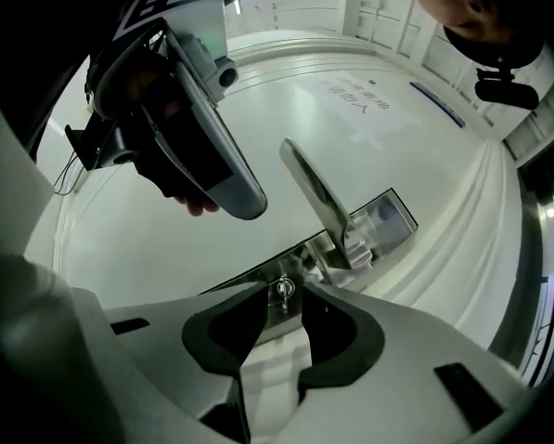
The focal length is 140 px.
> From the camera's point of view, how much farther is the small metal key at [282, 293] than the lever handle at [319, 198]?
3.7 cm.
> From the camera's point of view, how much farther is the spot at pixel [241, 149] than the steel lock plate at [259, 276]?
6.6 cm.
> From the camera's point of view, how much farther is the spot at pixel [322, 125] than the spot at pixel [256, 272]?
6.2 cm.
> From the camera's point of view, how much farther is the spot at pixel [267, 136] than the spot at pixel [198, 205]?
12.1 cm.
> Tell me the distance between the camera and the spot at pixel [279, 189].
19.3 cm.
